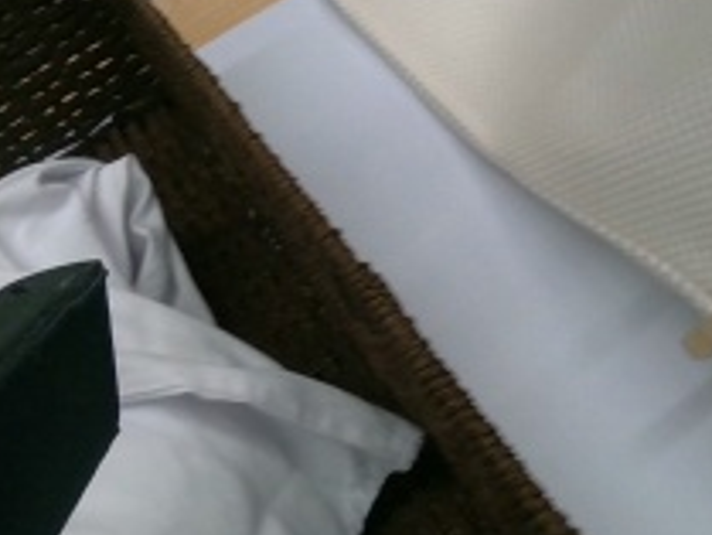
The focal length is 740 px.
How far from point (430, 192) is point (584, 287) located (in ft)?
0.27

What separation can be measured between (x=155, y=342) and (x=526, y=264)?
156 millimetres

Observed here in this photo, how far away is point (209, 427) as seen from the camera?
0.775 feet

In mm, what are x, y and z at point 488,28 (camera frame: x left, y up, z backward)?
(-68, 122, -375)

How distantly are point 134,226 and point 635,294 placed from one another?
0.663 feet

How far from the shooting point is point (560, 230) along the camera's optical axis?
31.6 cm

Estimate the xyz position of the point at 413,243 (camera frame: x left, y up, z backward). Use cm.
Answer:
(-2.6, 1.1, -32.8)

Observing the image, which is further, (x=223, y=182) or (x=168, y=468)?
(x=223, y=182)

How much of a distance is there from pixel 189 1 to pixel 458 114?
8.50 inches

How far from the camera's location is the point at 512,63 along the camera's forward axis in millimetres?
362

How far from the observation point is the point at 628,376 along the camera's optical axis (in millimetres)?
281

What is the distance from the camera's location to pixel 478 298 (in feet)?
1.02

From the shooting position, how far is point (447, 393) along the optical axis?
175 mm

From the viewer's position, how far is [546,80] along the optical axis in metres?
0.35

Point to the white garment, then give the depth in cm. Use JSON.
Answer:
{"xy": [202, 519], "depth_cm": 22.2}

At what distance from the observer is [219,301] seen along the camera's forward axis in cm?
32.4

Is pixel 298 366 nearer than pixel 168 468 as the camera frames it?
No

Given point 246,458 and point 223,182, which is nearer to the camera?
point 246,458
